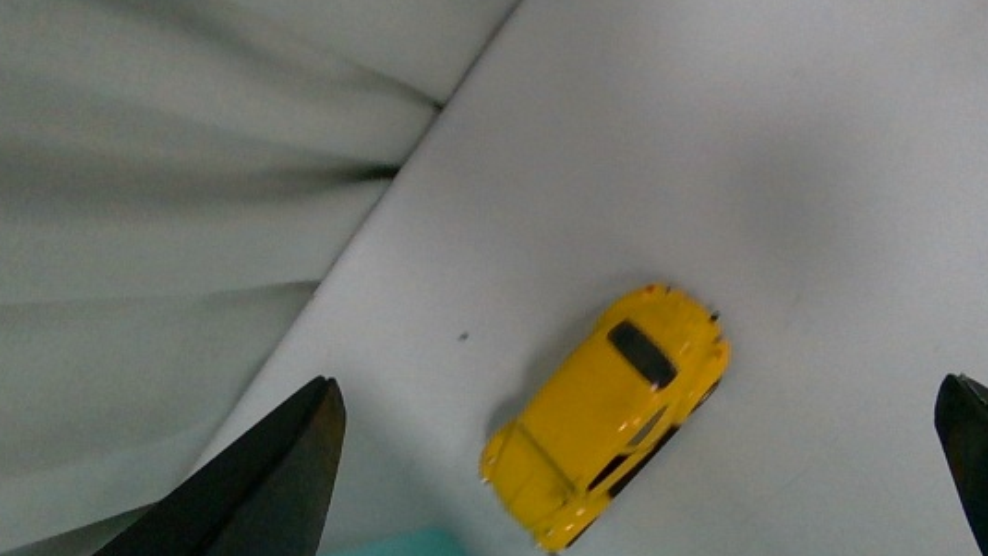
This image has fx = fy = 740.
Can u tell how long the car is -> 103 mm.
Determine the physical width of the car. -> 44 mm.
